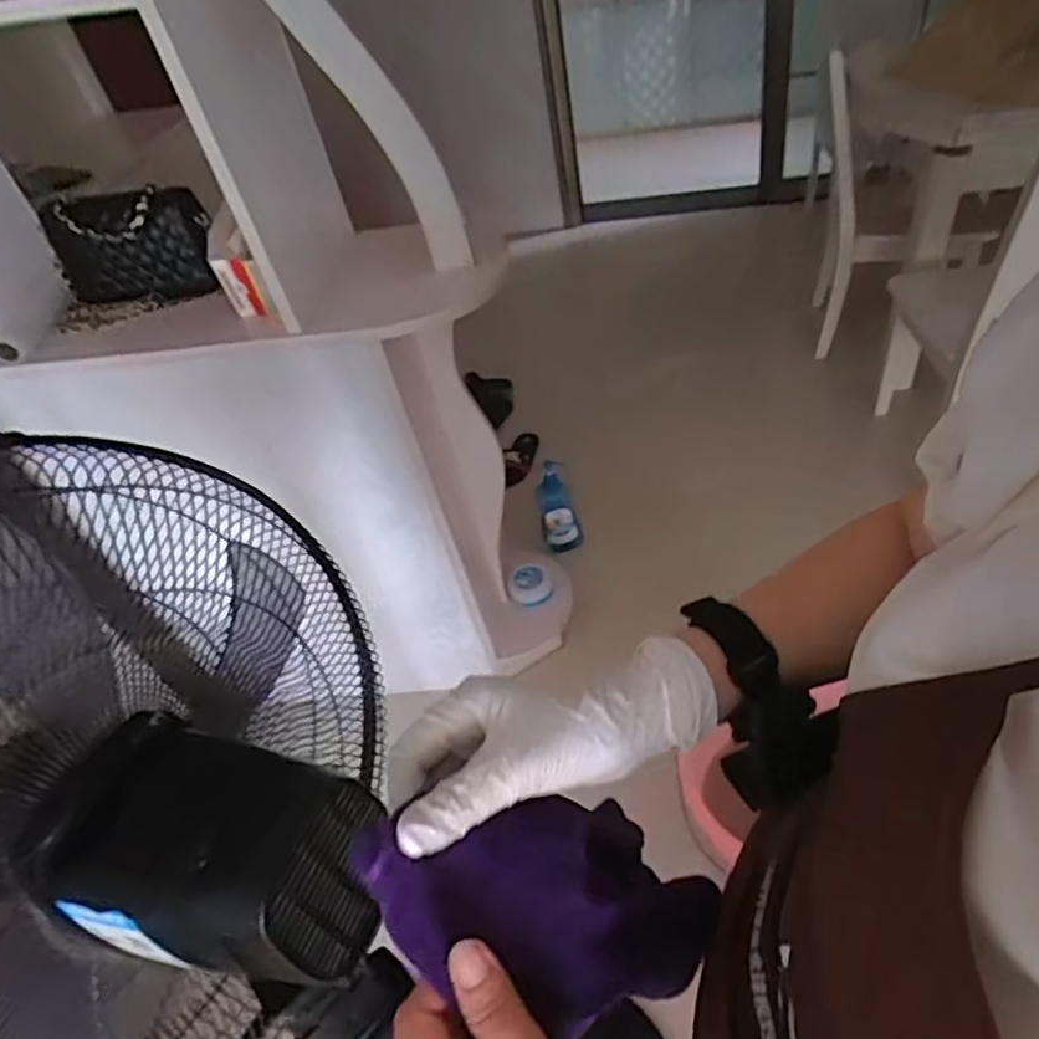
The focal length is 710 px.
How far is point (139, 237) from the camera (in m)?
1.077
